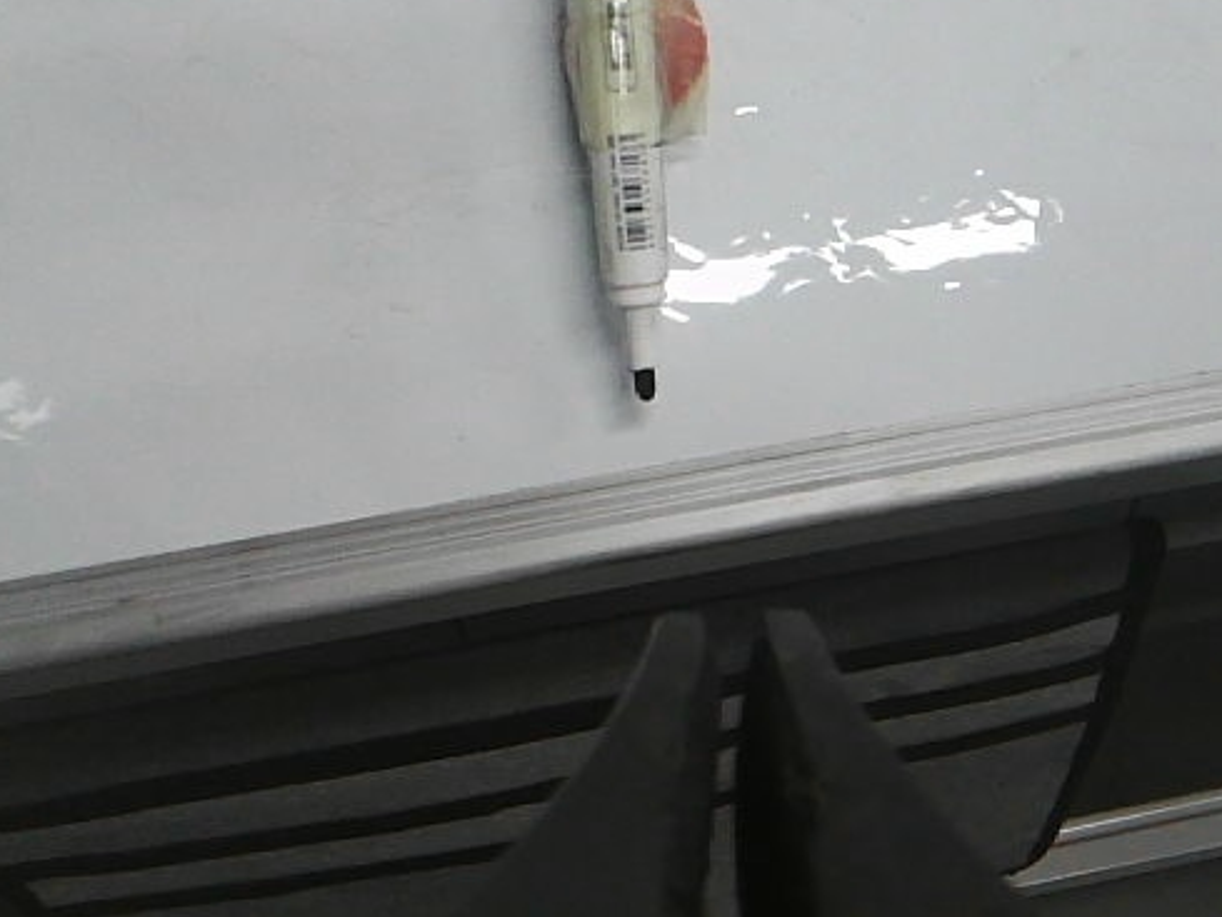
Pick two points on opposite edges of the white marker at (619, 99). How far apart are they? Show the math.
True size ≈ 1.7 cm
Edge pixels: (575, 103), (659, 96)
Size in the image = √((659 − 575)² + (103 − 96)²) = 84 px
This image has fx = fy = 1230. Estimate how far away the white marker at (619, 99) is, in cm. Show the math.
Depth = focal length × true size ÷ size in the image = 1230 × 1.7 ÷ 84 = 24.9 cm
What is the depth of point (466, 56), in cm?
26.5
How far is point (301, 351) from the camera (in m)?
0.27
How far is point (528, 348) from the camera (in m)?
0.27
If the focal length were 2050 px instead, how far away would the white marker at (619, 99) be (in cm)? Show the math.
Depth = focal length × true size ÷ size in the image = 2050 × 1.7 ÷ 84 = 41.5 cm
